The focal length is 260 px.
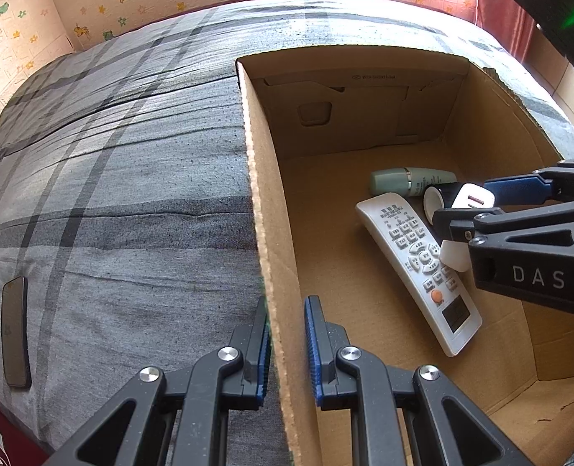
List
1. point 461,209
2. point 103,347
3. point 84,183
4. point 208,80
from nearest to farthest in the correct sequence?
point 461,209
point 103,347
point 84,183
point 208,80

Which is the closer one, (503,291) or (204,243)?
(503,291)

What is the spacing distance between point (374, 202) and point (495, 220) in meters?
0.108

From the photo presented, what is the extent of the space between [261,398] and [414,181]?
0.197 metres

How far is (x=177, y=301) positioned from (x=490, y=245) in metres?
0.202

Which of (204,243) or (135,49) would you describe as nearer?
(204,243)

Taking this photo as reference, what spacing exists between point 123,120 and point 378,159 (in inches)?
15.13

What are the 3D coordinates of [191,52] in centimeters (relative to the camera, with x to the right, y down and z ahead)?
(-20.5, -39.3, 42.7)

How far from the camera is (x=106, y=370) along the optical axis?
0.155 metres

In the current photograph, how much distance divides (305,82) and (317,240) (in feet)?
0.417

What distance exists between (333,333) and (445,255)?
0.117 meters

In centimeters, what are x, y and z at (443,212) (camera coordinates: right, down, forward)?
(9.2, -1.2, 13.2)

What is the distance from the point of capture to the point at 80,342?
0.166 meters

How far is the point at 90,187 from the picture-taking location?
0.261 metres

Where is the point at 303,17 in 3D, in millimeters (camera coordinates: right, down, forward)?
(40, -528, 466)

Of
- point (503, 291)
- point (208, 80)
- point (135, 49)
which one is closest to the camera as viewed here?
point (503, 291)

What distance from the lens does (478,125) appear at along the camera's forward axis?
0.598ft

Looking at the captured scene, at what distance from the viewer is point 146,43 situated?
1.649 ft

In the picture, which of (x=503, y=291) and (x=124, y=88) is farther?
(x=124, y=88)

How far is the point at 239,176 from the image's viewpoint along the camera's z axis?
0.241 meters

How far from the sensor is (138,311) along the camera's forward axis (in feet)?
0.596

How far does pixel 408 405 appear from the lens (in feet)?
0.204

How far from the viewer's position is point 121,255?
210 millimetres
